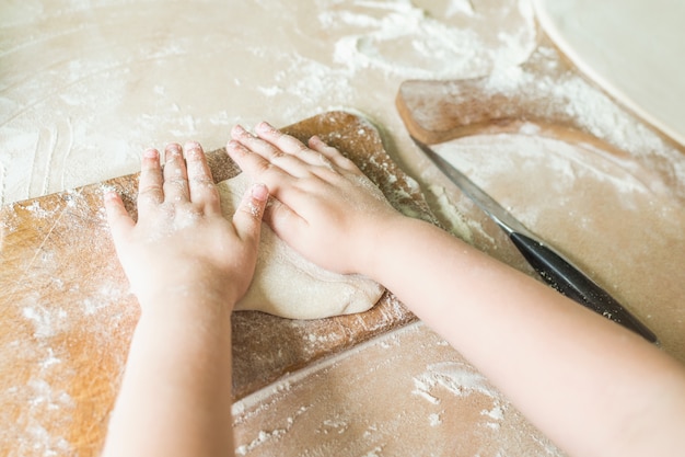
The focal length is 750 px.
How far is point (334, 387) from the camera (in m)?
0.443
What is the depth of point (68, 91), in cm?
57.7
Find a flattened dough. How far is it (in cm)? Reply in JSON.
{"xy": [294, 276], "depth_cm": 44.7}
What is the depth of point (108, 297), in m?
0.436
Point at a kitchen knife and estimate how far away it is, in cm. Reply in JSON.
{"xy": [543, 253], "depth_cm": 49.2}
